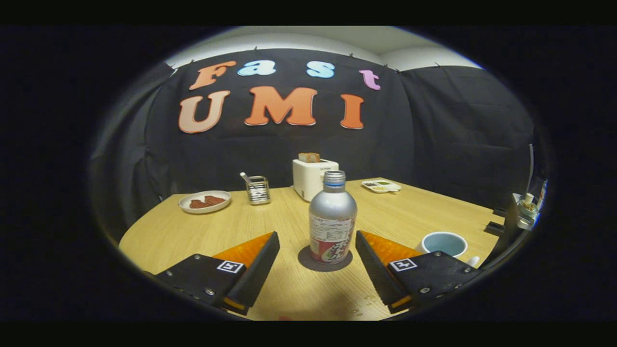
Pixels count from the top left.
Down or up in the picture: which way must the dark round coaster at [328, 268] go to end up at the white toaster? up
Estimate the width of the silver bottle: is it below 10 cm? Yes.
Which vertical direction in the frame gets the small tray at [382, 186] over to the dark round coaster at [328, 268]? down
